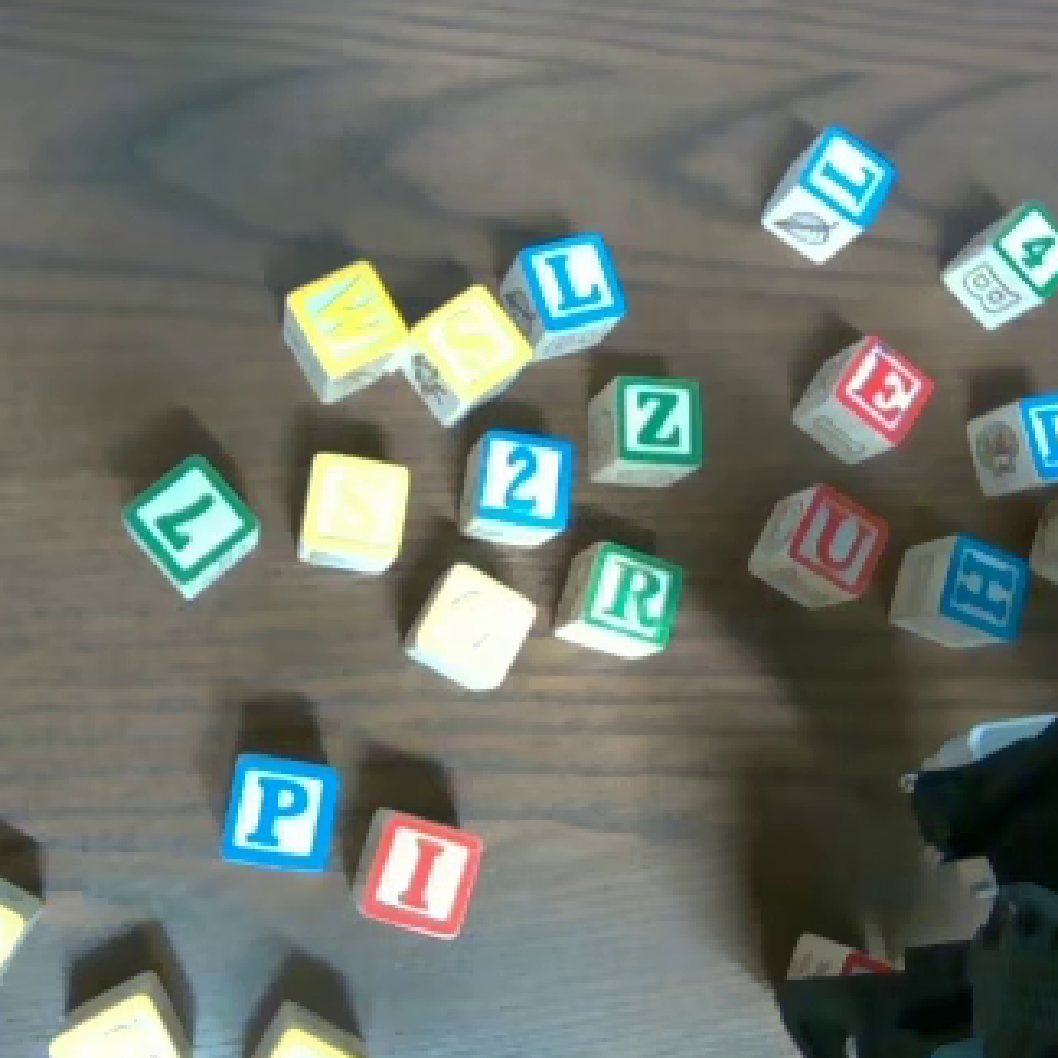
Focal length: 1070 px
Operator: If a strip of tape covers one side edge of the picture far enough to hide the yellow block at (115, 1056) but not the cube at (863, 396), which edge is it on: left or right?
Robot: left
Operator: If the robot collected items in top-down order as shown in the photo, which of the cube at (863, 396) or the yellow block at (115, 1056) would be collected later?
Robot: the yellow block
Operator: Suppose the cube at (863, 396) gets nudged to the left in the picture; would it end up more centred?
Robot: yes
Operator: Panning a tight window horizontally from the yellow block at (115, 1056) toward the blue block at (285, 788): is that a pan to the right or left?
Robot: right
